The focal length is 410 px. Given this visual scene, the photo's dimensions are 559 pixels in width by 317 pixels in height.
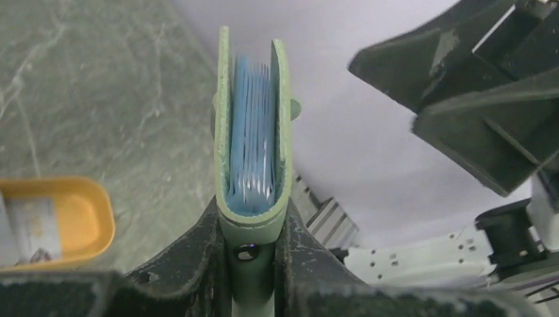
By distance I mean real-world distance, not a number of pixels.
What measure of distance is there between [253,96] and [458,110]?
0.104m

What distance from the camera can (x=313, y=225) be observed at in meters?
0.809

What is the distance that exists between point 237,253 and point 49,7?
701mm

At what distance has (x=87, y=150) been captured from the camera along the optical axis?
56.7 cm

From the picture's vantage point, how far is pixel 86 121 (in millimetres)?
587

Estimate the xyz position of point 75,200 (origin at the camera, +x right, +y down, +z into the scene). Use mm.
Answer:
(-259, 53, 515)

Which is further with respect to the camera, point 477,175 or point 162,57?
point 162,57

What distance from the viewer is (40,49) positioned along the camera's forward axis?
593 millimetres

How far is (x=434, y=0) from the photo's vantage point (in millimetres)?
654

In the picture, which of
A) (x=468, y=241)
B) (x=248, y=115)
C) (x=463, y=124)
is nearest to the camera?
(x=248, y=115)

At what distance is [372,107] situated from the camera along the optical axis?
2.526ft

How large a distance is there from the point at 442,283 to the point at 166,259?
50.9 centimetres

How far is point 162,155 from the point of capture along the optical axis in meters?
0.649

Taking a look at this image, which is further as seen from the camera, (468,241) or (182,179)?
(182,179)

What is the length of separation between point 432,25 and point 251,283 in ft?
0.578

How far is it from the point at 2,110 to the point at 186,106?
29.3 cm

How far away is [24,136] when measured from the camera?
0.518m

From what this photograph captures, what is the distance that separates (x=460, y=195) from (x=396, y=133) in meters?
0.163

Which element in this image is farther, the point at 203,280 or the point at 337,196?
the point at 337,196

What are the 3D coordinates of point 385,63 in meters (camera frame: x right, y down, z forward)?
(0.056, -0.050, 0.214)

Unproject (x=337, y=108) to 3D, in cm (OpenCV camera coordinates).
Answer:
(11.4, -10.0, 80.7)

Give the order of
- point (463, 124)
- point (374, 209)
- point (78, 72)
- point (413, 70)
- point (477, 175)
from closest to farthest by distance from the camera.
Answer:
point (463, 124) → point (477, 175) → point (413, 70) → point (78, 72) → point (374, 209)

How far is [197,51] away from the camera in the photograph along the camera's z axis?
83.4 cm
